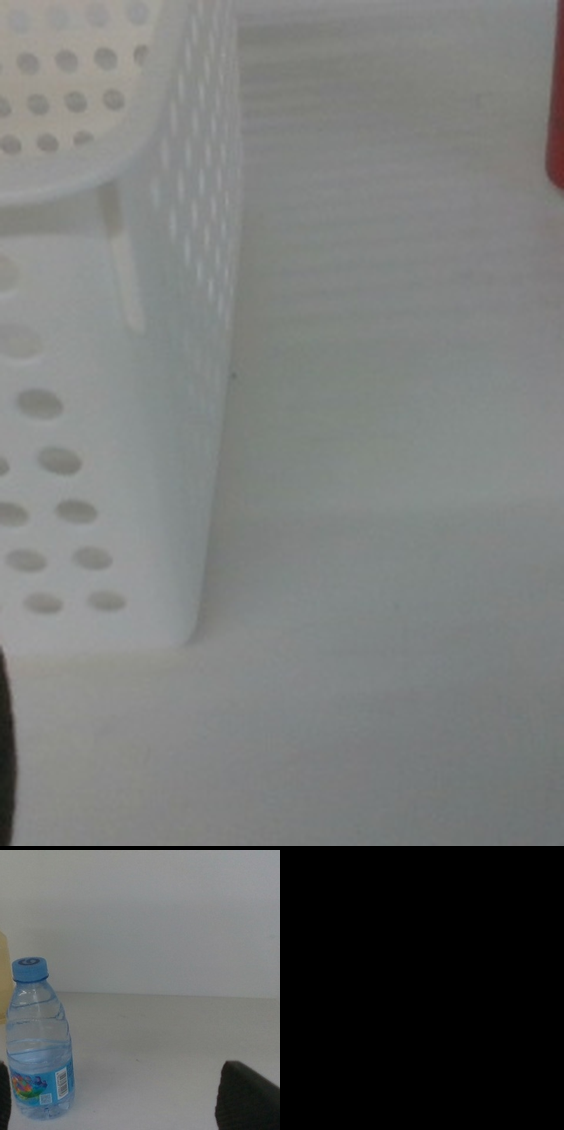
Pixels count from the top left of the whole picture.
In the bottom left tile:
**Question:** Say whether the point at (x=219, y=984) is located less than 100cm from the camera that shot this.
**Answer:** yep

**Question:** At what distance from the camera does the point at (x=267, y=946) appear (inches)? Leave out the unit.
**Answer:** 24.2

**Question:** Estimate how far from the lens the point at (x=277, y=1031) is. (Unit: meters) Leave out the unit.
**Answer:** 0.543

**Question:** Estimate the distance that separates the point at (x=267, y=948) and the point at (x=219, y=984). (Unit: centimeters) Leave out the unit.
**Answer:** 9.6

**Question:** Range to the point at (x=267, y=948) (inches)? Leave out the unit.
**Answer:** 24.3

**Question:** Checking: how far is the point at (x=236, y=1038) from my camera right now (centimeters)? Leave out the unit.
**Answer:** 52.0

